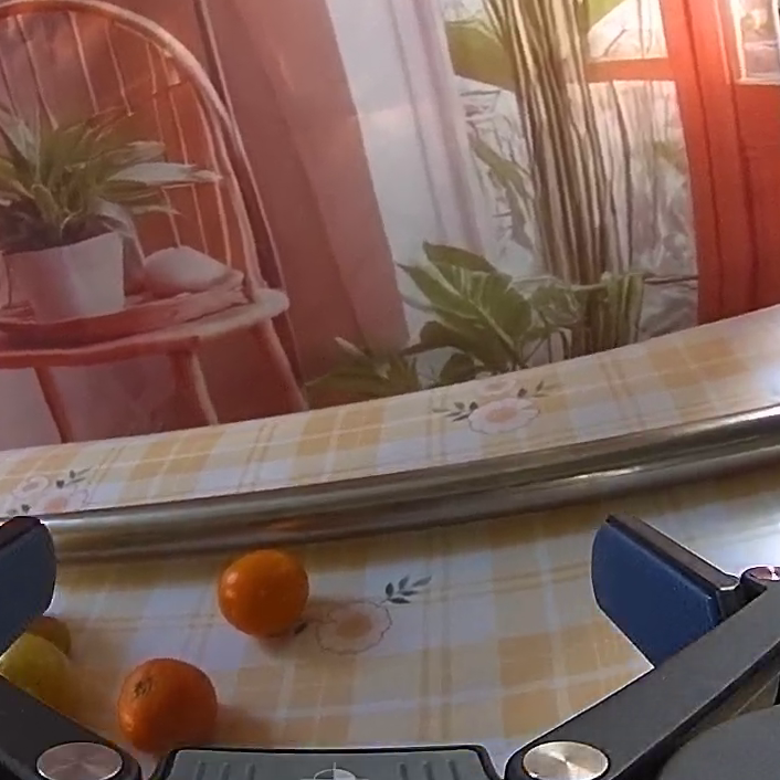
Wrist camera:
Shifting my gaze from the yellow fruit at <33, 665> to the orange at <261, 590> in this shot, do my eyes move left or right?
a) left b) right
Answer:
b
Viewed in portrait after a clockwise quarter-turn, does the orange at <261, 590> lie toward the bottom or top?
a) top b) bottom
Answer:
a
